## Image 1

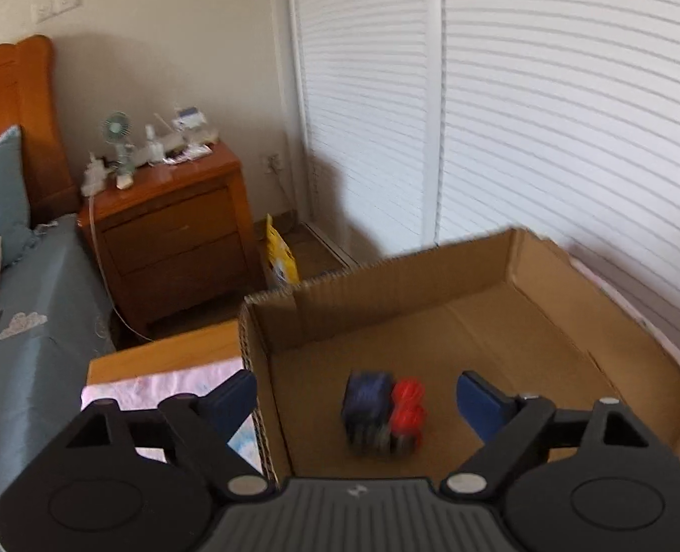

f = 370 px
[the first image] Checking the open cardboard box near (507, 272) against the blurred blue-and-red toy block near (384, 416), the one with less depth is the blurred blue-and-red toy block.
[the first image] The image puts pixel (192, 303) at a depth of forty-three inches.
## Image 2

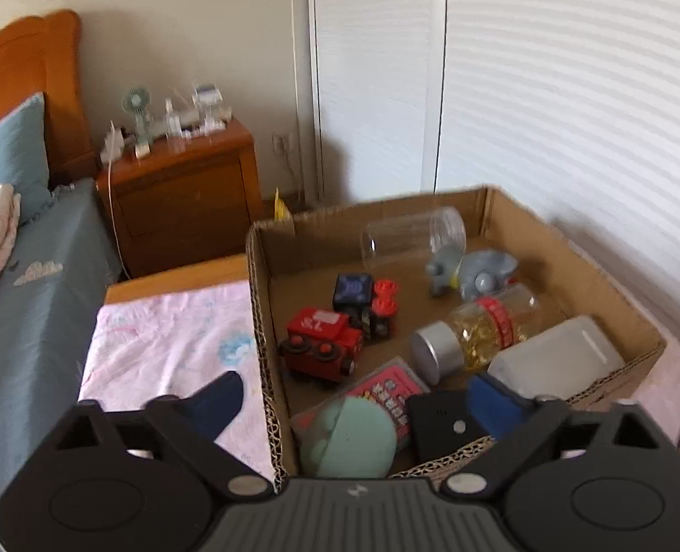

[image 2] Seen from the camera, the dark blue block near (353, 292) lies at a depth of eleven inches.
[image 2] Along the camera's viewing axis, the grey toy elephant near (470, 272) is eleven inches out.
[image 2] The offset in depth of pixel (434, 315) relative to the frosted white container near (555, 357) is four inches.
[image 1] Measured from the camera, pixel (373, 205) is forty-two inches away.
